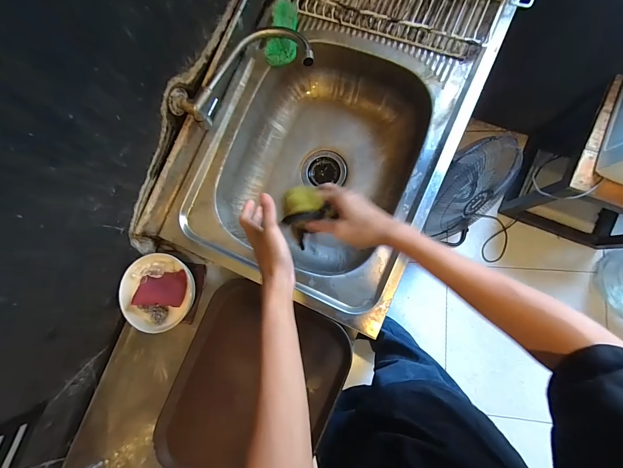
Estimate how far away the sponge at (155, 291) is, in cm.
57.4
